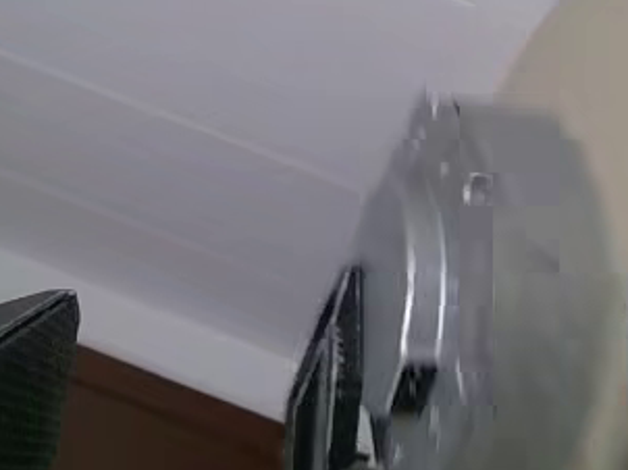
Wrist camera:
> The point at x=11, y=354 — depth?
~78 mm
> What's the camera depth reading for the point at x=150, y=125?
~941 mm
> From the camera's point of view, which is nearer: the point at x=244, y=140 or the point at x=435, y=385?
the point at x=435, y=385
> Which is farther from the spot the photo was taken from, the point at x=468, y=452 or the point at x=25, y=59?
the point at x=25, y=59
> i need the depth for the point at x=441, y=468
~131 mm
